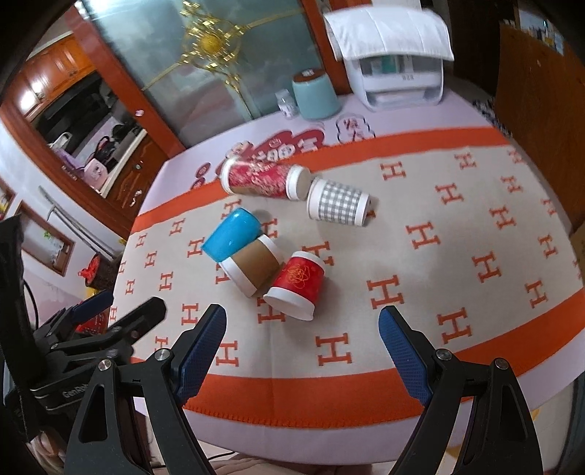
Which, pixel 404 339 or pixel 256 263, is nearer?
pixel 404 339

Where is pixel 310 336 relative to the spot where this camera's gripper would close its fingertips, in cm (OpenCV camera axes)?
(1.0, 8.3, 16.8)

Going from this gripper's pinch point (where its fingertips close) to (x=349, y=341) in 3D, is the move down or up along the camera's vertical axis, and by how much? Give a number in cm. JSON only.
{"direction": "down", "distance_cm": 8.4}

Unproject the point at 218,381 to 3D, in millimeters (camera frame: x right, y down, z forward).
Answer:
(-134, 209, 299)

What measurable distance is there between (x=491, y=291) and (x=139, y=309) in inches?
15.81

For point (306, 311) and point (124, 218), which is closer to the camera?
point (306, 311)

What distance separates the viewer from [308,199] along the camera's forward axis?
328mm

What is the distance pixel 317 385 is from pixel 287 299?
5.04 inches

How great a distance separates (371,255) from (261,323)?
19.5 cm

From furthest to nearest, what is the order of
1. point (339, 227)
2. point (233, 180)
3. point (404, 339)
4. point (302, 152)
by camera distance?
point (302, 152)
point (233, 180)
point (339, 227)
point (404, 339)

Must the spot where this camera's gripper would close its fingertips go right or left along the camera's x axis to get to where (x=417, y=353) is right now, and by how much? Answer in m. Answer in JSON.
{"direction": "right", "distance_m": 0.047}

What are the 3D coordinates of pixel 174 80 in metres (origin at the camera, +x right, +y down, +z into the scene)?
(-0.426, -0.569, 0.493)

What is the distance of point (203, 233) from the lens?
45.7 cm

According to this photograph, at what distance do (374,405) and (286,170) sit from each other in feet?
1.262

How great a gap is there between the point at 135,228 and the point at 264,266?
57.3cm

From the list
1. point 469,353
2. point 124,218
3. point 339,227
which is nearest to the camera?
point 469,353

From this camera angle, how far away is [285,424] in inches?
9.59

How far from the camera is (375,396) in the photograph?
9.16 inches

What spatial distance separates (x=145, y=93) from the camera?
0.492 meters

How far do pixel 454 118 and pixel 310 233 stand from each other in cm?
49.9

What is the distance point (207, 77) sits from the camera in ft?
1.705

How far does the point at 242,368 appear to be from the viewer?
300 millimetres

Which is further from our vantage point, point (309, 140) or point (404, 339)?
point (309, 140)

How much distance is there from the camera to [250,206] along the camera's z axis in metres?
0.449

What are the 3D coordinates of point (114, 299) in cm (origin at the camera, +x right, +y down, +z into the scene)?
(-55.1, 14.1, 47.7)

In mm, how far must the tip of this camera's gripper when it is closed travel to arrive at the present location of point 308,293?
145

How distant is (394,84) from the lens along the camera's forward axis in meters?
0.401
